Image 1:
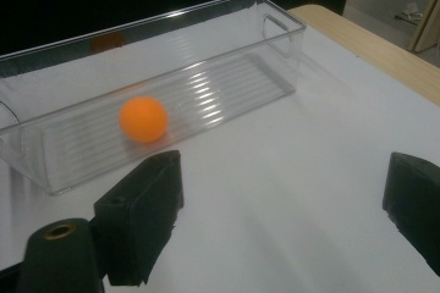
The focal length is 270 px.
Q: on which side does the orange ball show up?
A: left
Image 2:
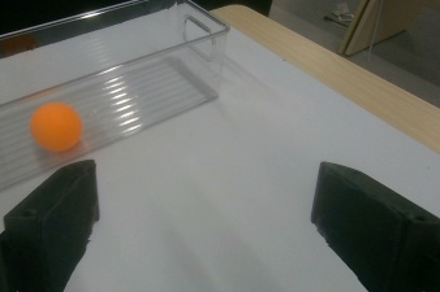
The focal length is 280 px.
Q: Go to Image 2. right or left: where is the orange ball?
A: left
